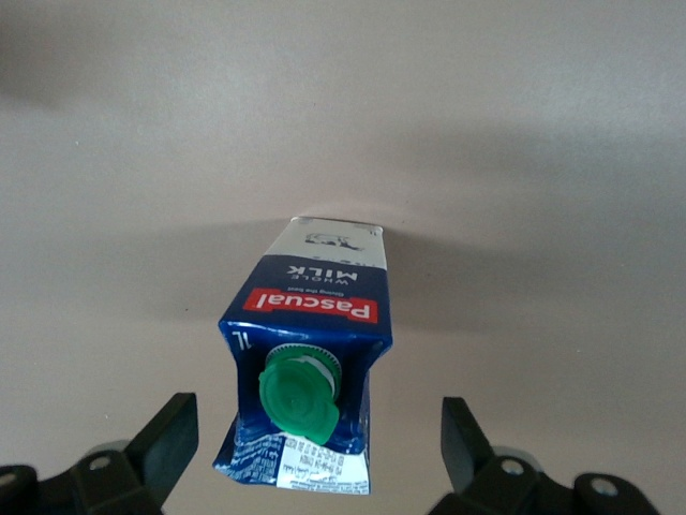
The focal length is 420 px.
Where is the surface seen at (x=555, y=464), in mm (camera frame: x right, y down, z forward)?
(211, 203, 415)

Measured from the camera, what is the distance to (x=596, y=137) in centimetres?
31.5

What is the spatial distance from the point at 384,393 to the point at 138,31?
0.36 metres

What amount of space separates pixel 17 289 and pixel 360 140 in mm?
340

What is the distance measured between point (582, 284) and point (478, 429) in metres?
0.28

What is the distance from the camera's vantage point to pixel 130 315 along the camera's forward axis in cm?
38.3

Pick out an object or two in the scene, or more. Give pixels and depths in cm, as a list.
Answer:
- milk (308,354): 15.8 cm

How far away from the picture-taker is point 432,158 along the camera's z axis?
1.068 ft

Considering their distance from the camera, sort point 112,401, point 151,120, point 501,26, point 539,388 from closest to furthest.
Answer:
point 501,26, point 151,120, point 539,388, point 112,401

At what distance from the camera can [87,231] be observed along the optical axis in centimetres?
35.8

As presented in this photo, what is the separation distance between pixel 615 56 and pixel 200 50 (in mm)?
303

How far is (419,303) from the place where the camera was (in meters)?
0.36

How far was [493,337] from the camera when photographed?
0.37 meters

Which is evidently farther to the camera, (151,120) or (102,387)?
(102,387)

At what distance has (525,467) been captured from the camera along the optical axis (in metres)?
0.10

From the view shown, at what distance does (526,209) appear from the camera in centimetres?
33.5

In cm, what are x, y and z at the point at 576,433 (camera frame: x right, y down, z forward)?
(22.5, 16.8, 40.2)

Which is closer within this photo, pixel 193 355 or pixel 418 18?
pixel 418 18
